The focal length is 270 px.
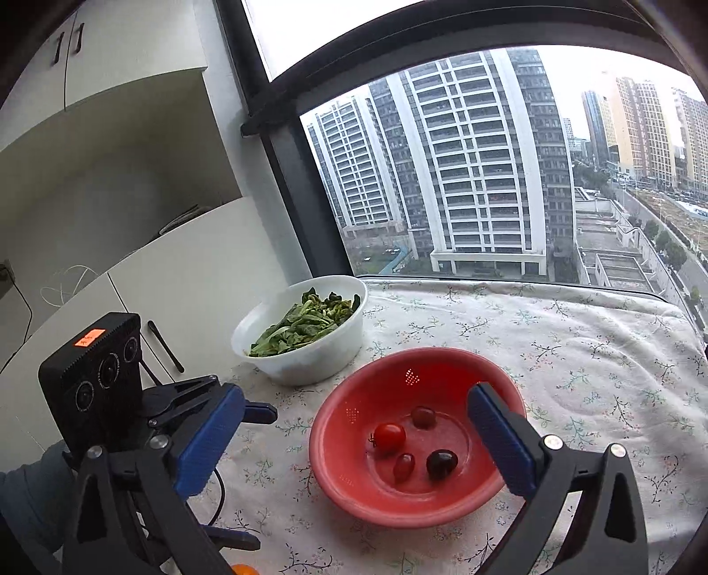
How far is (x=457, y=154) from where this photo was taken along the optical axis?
1.563ft

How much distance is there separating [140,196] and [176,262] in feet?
1.48

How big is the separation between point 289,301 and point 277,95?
488 mm

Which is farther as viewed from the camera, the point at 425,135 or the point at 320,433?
the point at 425,135

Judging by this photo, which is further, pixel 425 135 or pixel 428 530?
pixel 425 135

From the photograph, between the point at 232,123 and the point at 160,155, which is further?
the point at 160,155

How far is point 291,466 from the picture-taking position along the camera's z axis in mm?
256

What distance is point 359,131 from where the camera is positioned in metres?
0.55

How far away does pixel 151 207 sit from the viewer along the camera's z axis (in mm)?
678

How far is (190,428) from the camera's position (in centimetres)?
7.0

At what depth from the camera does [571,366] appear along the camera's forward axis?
0.799ft

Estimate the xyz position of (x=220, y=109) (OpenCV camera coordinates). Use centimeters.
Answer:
(-34.0, -49.7, 48.6)

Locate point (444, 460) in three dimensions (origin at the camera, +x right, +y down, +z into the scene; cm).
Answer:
(7.4, 12.9, 19.3)

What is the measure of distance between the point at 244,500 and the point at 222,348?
41.5 cm

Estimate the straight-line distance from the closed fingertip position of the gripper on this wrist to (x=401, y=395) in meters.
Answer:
0.17

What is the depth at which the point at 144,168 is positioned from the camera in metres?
0.62

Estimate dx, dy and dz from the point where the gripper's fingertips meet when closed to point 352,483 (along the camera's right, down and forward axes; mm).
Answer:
(-3, 110, 62)

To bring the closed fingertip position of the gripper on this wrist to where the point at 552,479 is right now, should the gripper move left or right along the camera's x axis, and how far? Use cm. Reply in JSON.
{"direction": "right", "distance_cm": 5.0}

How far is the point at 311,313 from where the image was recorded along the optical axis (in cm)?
41.0

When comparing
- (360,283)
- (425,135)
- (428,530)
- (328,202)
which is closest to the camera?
(428,530)

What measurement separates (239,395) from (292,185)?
2.046 feet

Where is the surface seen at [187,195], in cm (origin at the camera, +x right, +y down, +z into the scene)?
(-53.0, -35.1, 68.3)

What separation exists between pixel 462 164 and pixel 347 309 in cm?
39.3

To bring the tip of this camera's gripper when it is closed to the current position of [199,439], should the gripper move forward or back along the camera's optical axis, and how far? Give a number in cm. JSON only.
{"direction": "back", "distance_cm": 6.3}

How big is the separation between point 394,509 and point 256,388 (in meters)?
0.30

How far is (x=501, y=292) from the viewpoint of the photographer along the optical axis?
42.1cm

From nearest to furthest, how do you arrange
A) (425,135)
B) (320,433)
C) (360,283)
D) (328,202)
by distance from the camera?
(320,433), (360,283), (425,135), (328,202)
